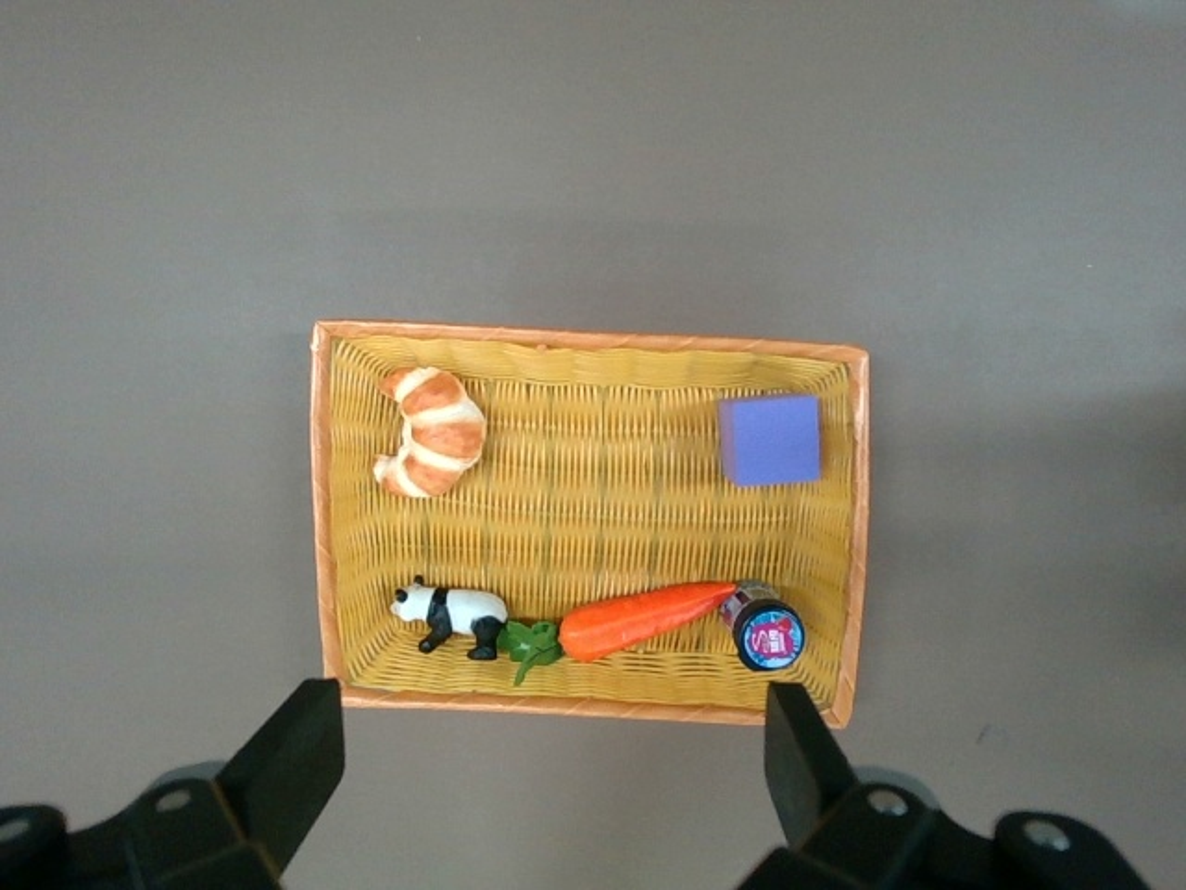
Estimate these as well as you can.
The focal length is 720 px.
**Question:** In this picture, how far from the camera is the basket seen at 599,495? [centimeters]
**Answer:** 57.5

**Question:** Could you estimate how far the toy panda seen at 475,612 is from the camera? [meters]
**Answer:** 0.554

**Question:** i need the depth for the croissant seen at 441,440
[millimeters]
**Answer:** 519

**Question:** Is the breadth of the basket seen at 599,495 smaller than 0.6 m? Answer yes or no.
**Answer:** yes

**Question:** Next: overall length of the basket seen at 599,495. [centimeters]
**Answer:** 39.6

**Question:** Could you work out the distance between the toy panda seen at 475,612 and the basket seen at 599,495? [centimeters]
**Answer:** 13.2

